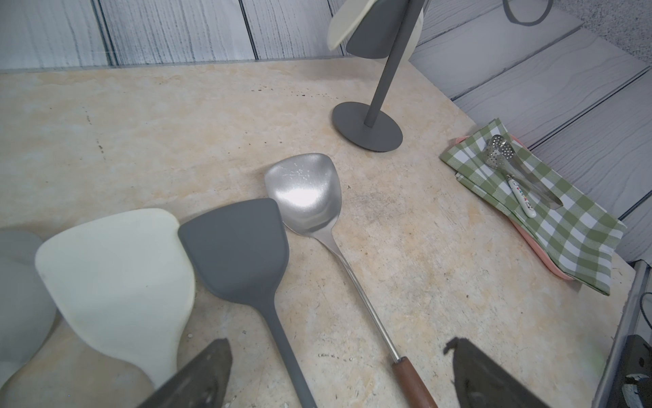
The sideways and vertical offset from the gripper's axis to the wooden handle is 3.1 inches right and 5.8 inches down.
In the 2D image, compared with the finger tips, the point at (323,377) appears lower.
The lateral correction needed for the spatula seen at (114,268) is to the left.
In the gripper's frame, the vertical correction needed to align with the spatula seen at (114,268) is 1.0 inches down.
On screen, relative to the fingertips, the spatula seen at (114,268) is higher.
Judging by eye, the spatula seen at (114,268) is 7.0 inches from the camera.
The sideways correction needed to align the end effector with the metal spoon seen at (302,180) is 1.5 inches left.
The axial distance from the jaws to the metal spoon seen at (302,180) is 7.9 inches.
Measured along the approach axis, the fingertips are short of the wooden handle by 2.3 inches.
